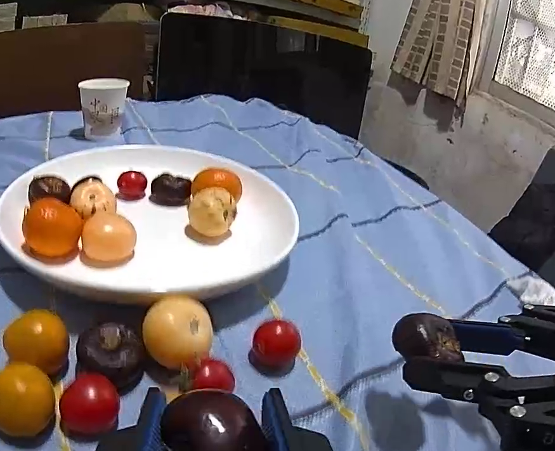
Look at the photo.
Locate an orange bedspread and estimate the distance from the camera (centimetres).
Can't see any orange bedspread

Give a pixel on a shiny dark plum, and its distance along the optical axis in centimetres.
(214, 442), 9.2 cm

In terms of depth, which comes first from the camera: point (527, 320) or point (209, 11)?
point (527, 320)

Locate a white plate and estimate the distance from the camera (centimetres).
(149, 273), 27.1 cm

